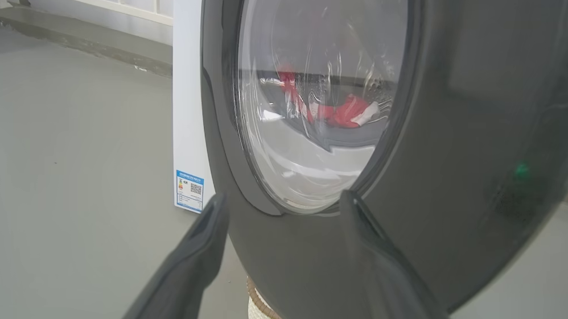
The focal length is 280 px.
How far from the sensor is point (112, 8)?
99.1cm

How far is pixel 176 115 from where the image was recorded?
0.531 metres

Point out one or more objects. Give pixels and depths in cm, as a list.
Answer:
- blue label (189, 190): 63.5 cm

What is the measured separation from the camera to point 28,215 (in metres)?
0.597

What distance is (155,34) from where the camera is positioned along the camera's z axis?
1.076 metres

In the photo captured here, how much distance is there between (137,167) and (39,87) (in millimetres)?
513

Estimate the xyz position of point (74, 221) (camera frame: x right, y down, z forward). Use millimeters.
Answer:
(-468, 139, 611)

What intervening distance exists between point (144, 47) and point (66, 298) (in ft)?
3.004

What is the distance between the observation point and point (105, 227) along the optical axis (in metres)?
0.615

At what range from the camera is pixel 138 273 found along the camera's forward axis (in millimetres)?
549

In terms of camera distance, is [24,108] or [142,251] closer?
[142,251]

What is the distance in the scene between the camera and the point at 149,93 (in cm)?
104.8

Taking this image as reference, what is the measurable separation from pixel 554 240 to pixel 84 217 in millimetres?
1440

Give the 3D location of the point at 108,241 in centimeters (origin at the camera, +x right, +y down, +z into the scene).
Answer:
(-37.4, 17.8, 59.1)

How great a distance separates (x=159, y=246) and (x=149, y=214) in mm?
100

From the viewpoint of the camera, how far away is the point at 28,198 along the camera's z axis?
24.89 inches

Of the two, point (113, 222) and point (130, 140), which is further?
point (130, 140)

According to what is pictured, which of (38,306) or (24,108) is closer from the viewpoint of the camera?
(38,306)
